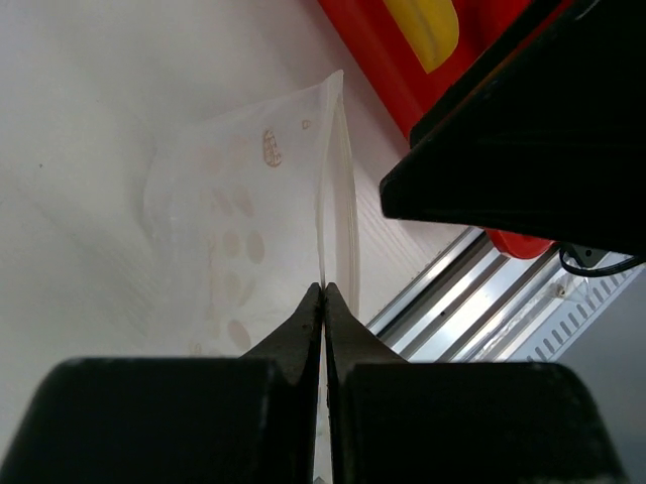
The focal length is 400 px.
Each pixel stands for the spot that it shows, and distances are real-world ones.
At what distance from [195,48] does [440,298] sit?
0.264 meters

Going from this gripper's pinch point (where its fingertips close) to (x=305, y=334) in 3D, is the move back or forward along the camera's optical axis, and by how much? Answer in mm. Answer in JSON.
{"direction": "back", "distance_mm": 53}

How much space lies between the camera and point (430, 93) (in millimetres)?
242

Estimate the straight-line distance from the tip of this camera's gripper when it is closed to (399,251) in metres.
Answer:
0.178

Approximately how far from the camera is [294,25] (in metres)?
0.278

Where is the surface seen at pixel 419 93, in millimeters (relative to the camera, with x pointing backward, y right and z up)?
(-244, 58, 95)

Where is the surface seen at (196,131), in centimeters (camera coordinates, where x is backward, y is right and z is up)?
(-27.0, -9.0, 7.8)

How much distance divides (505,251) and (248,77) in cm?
21.5

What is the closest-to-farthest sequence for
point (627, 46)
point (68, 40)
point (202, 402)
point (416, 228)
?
point (202, 402) < point (627, 46) < point (68, 40) < point (416, 228)

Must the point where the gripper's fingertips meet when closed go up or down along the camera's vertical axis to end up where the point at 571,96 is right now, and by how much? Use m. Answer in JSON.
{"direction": "up", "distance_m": 0.052}

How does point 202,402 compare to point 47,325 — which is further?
point 47,325

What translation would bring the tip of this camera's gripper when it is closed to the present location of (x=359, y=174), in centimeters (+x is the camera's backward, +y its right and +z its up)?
(-15.2, 2.7, 7.1)

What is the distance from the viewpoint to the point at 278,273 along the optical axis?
0.990 feet

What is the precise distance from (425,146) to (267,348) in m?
0.069

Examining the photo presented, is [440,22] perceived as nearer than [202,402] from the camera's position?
No

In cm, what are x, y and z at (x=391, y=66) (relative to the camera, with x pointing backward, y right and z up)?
(-24.6, 4.0, 11.2)

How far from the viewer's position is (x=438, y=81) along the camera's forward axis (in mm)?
306

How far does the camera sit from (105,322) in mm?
270

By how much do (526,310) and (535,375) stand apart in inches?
14.05

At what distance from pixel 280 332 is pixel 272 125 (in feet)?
0.711

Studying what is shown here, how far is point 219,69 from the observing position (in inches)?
10.57

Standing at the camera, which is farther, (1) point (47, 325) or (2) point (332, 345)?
(1) point (47, 325)

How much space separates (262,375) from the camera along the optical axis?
0.036 meters

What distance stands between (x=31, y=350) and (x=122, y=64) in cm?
20.0

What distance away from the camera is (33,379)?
264 mm

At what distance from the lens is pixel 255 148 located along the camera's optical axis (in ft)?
0.936

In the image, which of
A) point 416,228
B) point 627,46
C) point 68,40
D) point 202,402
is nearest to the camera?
point 202,402
